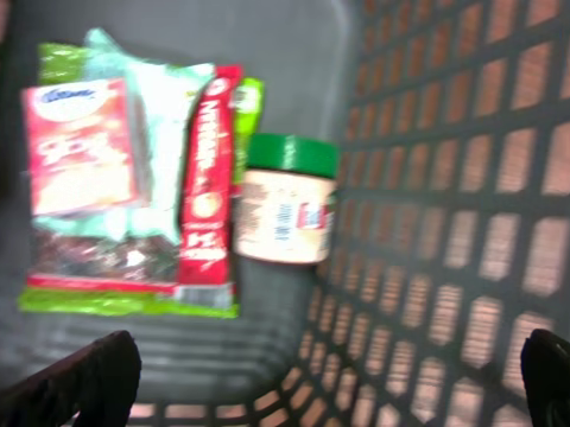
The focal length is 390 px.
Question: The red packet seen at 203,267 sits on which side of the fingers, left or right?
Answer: Left.

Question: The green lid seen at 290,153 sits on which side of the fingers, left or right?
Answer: Left.

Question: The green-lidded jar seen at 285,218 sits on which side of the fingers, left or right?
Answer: Left.

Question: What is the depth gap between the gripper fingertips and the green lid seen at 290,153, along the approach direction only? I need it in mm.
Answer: About 169 mm.

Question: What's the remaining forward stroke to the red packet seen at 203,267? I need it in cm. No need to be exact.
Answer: About 14 cm.

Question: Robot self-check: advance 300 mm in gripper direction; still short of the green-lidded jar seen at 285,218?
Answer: No.

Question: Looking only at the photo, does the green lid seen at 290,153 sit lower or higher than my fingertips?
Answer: Higher.

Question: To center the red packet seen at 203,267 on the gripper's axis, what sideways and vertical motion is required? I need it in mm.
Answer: 84 mm left, 70 mm down.

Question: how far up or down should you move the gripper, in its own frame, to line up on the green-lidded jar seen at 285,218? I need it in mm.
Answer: 39 mm down.

